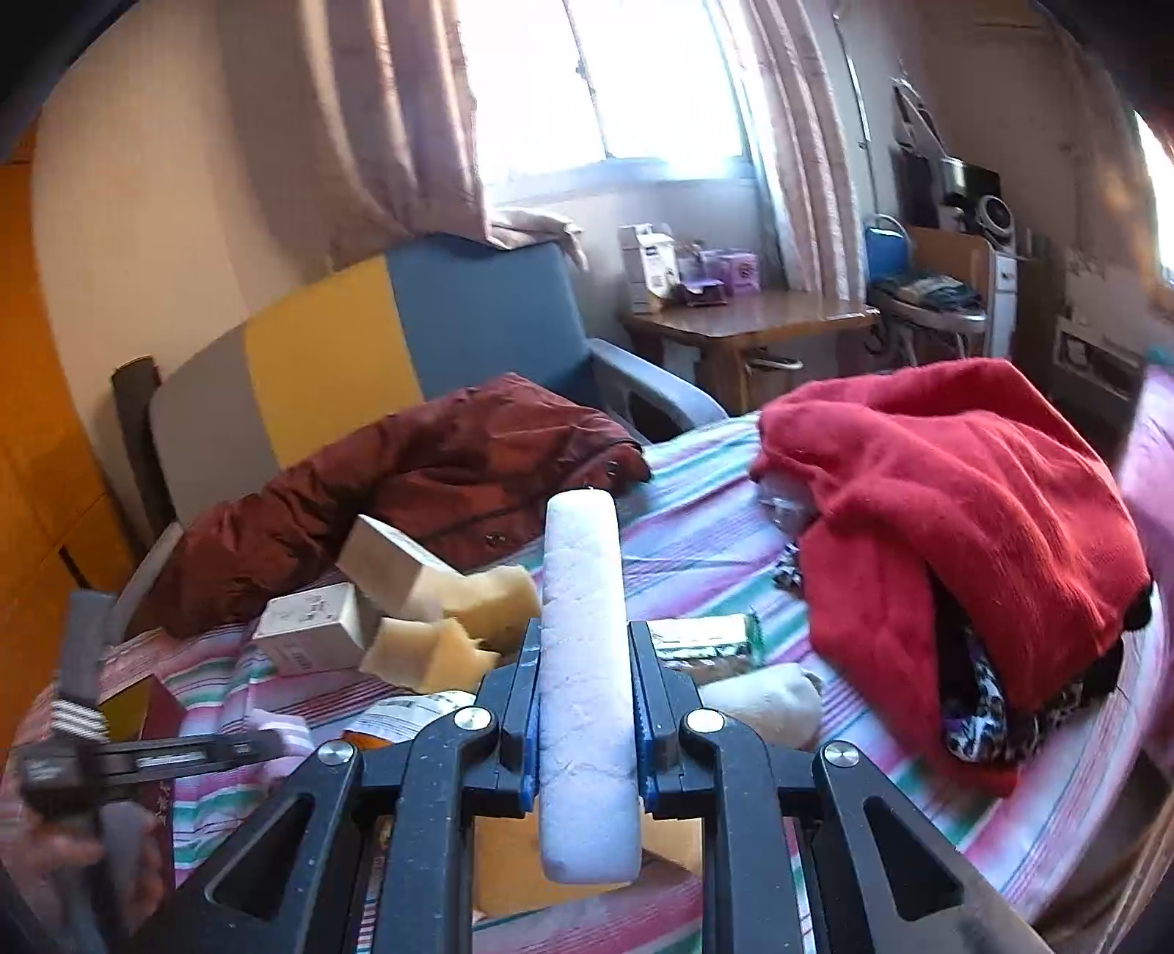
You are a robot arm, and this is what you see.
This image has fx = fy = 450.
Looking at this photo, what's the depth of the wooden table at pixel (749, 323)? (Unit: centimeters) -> 81.6cm or so.
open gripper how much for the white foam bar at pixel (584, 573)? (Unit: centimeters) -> Around 1.9cm, I'd say.
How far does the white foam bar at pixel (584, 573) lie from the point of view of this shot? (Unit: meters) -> Close to 0.106m.
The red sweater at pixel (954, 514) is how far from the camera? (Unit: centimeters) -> I'd estimate 18.2cm.
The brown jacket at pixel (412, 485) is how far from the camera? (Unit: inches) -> Maybe 15.7in.
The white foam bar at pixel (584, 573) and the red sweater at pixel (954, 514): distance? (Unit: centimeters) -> roughly 21.3cm
